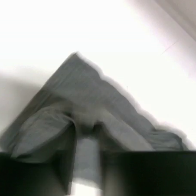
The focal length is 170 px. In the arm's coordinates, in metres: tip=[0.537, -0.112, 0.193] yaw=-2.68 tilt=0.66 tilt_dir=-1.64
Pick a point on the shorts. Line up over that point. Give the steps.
Shorts: pixel (87, 95)
Spot straight below the gripper: (55, 86)
Error right in the image: about 0.057 m
Error up in the image: about -0.020 m
Image right, in the arm's axes = (cos(yaw), sin(yaw)) = (cos(-2.68), sin(-2.68)) = (-0.895, -0.445)
Image up, in the arm's axes = (-sin(yaw), cos(yaw)) = (0.445, -0.895)
Move = error right * image right + error up * image up = 0.057 * (-0.895, -0.445) + (-0.020) * (0.445, -0.895) = (-0.060, -0.007) m
Goal = tip + move = (0.537, -0.112) + (-0.060, -0.007) = (0.477, -0.119) m
Distance to move = sqrt((-0.060)^2 + (-0.007)^2) = 0.060 m
Lined up before the move (within 0.02 m)? 0.060 >= 0.02, so no
